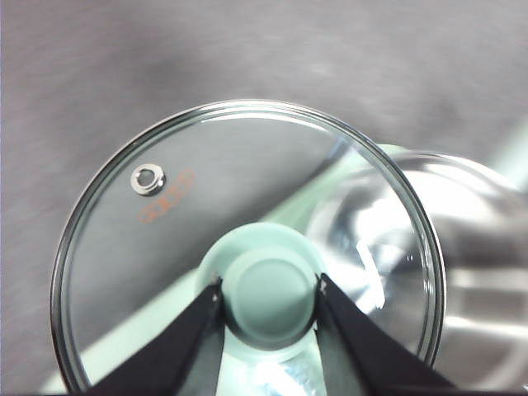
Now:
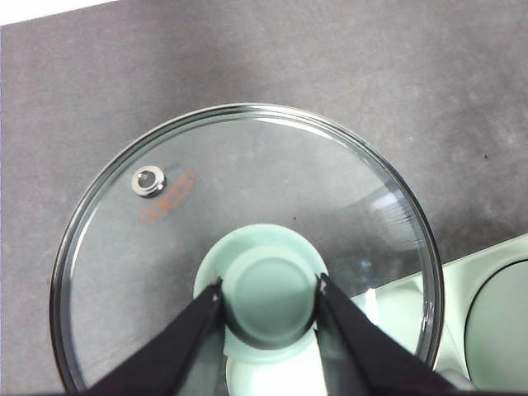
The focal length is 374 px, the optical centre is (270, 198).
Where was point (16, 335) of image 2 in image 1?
out of view
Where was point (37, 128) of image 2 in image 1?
out of view
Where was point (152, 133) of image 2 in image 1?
moved
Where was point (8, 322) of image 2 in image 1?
out of view
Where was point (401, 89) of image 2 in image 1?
[198, 54]
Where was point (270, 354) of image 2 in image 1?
moved
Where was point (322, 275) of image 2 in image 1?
on the gripper
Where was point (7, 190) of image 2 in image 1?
out of view
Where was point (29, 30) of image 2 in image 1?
out of view
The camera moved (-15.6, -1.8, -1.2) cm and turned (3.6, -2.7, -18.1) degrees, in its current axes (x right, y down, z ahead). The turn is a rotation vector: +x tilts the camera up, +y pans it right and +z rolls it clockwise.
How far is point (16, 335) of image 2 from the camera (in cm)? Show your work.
In image 1: out of view, so can't triangulate
Depth by eye ≈ 32.9 cm
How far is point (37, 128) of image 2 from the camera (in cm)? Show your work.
In image 1: out of view, so can't triangulate
Depth by eye ≈ 37.2 cm
